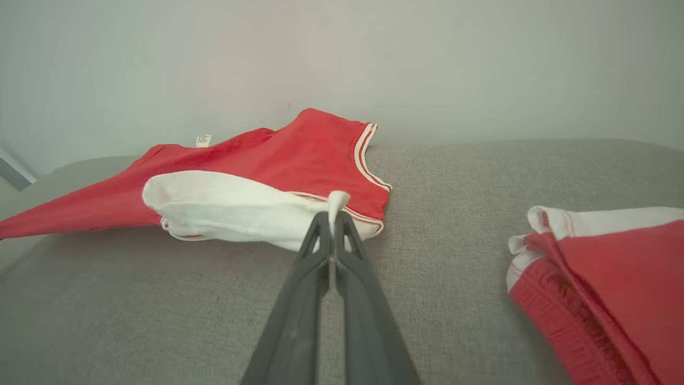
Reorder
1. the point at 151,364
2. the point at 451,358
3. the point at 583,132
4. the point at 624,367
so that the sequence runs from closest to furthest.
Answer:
the point at 624,367 < the point at 451,358 < the point at 151,364 < the point at 583,132

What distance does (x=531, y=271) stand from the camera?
0.156m

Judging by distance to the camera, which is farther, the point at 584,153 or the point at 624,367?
the point at 584,153

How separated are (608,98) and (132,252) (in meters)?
0.637

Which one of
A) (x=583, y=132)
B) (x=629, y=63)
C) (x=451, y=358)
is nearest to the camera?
(x=451, y=358)

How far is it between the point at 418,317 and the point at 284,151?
0.751 feet

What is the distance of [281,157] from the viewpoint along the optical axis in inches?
12.32

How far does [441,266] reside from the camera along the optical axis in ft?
0.661

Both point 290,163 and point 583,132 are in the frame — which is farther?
point 583,132

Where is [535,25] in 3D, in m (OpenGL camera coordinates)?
(0.252, 0.213, -0.325)

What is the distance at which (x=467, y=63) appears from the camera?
37.3cm

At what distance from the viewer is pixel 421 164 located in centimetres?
31.3

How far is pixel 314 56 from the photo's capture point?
415 mm

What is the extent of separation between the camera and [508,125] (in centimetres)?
41.7

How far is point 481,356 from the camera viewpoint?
154 mm

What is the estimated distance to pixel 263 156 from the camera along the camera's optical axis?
0.318 metres

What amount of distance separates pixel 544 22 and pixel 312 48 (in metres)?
0.316

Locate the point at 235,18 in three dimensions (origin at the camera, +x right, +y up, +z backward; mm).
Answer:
(-163, 269, -402)

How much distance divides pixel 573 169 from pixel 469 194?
127 mm

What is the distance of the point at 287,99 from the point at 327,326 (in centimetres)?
40.3

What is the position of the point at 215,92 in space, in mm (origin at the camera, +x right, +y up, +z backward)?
(-240, 189, -499)

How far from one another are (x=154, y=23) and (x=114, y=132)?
1.132ft

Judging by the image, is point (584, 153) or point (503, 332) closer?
point (503, 332)
